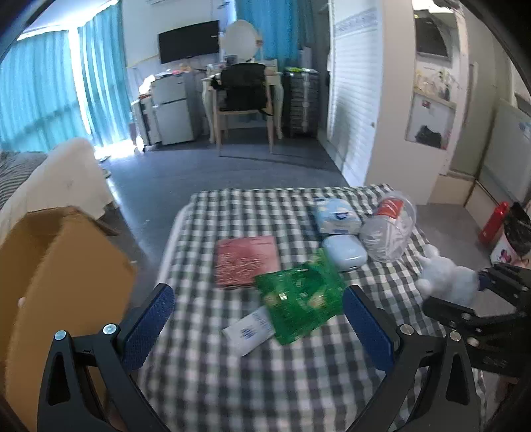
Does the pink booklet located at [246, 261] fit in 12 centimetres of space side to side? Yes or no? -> Yes
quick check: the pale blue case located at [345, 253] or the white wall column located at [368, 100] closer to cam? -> The pale blue case
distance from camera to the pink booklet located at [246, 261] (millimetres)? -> 227 millimetres
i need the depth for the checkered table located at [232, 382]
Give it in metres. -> 0.135 metres
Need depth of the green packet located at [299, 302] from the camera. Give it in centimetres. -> 16.5 centimetres
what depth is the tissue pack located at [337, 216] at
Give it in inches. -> 8.9 inches
